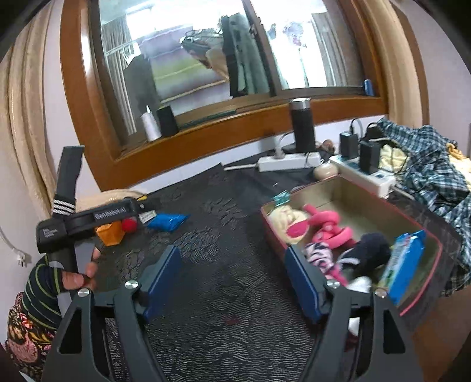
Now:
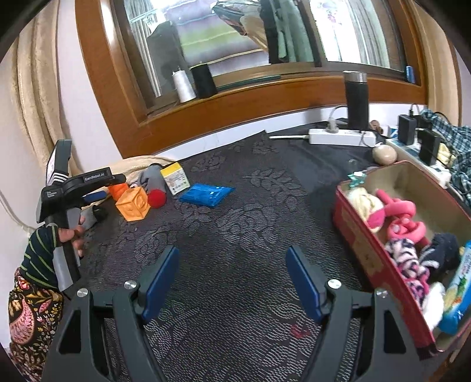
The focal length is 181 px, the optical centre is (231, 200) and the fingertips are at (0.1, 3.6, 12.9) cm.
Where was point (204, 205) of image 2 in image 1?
[166, 230]
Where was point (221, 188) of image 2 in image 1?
[178, 216]
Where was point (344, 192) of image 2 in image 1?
[268, 211]
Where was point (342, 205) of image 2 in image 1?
[265, 222]
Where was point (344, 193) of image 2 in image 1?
[266, 212]
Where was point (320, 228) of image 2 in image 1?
[253, 241]
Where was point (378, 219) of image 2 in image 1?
[298, 229]
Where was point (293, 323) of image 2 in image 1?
[226, 313]
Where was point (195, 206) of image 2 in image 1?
[159, 231]
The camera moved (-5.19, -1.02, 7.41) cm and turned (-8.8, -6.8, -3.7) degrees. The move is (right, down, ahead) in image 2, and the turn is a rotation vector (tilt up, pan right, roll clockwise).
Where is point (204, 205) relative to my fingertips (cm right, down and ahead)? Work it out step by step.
Match in image 1: (166, 230)
Lens distortion: too large to triangulate
Depth ≈ 32.0 cm
Right of the camera = (x − centre x) × depth / focal length = (204 − 231) × 32.0 / 181 = -4.8 cm
Down from the camera = (y − centre y) × depth / focal length = (205 − 200) × 32.0 / 181 = 0.9 cm
Offset = (right, down, depth) − fingertips = (-4.8, 0.9, 32.0) − (0.1, 3.6, 12.9) = (-4.9, -2.7, 19.1) cm
Between the fingers? no
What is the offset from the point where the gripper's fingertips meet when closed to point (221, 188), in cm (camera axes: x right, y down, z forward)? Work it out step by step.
Match in image 1: (178, 216)
Lens distortion: too large to triangulate
Depth ≈ 32.2 cm
Right of the camera = (x − centre x) × depth / focal length = (221 − 231) × 32.2 / 181 = -1.8 cm
Down from the camera = (y − centre y) × depth / focal length = (188 − 200) × 32.2 / 181 = -2.1 cm
Offset = (right, down, depth) − fingertips = (-1.8, -2.1, 32.2) − (0.1, 3.6, 12.9) = (-1.9, -5.7, 19.3) cm
Between the fingers? no
